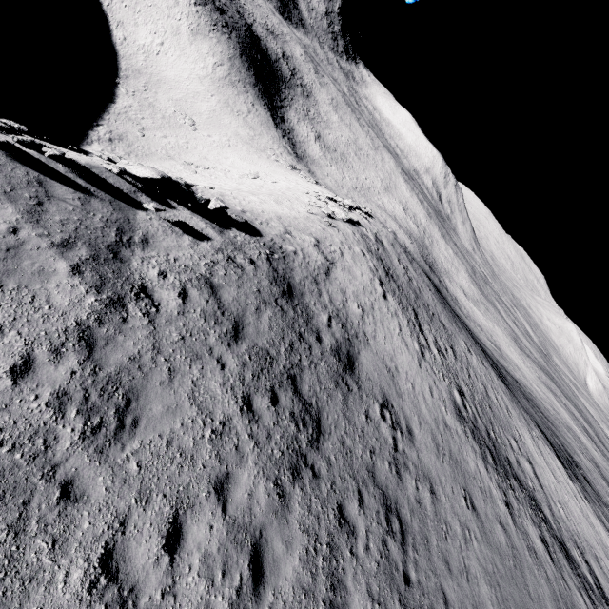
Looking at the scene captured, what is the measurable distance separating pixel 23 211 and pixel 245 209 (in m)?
12.3

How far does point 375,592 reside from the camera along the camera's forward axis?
790 cm

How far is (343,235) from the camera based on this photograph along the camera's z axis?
24.3m

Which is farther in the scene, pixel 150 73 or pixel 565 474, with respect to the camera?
pixel 150 73

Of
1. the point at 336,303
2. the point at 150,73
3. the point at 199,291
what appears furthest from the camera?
the point at 150,73

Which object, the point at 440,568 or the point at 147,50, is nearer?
the point at 440,568

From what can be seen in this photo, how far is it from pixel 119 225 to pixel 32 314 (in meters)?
4.38

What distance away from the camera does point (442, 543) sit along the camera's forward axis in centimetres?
1087

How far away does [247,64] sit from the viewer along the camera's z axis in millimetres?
69562

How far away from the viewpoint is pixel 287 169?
53.5 metres

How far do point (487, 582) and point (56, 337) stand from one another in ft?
53.3

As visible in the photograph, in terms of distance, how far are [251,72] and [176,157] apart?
42.0m

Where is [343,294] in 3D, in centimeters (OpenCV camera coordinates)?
(220, -56, 1698)

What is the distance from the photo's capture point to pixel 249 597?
19.4ft

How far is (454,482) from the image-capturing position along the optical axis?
13891 mm

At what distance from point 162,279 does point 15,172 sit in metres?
4.38

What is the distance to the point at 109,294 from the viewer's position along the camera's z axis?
24.6ft

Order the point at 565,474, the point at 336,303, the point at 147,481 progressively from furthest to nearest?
the point at 565,474 > the point at 336,303 > the point at 147,481

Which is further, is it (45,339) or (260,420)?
(260,420)

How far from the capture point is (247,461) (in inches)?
294

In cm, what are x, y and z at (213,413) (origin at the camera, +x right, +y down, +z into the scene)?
(-225, 270, 754)

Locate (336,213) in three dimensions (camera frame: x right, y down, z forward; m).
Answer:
(2.94, -8.39, 28.11)

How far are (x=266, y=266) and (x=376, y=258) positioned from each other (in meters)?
15.0
